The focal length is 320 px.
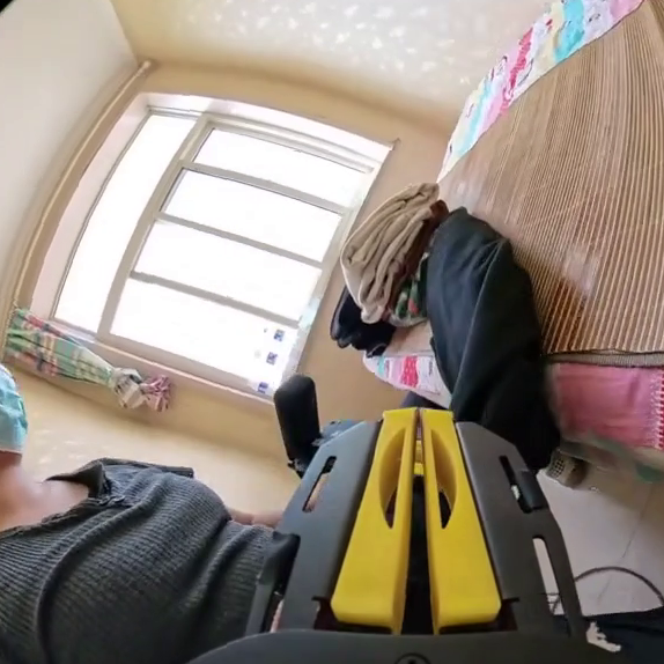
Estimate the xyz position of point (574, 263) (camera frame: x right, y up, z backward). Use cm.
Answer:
(24.4, 8.9, -28.1)

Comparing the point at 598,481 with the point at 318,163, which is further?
the point at 318,163

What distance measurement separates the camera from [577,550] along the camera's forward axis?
0.558 meters

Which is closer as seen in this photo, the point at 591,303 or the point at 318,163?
the point at 591,303

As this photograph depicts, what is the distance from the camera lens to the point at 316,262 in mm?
1920

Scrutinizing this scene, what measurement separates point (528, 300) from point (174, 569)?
442 millimetres

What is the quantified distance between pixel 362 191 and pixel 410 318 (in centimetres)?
143.6

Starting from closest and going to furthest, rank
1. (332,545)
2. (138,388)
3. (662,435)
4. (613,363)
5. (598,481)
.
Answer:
(332,545), (662,435), (613,363), (598,481), (138,388)

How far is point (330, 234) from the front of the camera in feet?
6.462

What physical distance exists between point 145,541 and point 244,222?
6.475ft

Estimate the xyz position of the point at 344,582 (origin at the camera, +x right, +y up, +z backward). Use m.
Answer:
(0.000, -0.051, -0.054)

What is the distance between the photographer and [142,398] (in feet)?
5.218

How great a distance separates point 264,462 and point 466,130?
1.810 meters

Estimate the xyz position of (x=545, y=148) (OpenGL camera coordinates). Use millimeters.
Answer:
(335, 347, -455)

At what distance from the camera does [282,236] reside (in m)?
1.969

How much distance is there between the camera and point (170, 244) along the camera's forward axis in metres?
1.981

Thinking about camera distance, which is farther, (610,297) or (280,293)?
(280,293)

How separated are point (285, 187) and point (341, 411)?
139.4 centimetres

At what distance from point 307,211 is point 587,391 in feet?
6.506

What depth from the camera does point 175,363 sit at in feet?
6.075

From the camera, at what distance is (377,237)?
2.527 ft

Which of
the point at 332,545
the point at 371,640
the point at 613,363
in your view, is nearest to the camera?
the point at 371,640

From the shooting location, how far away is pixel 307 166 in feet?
6.690
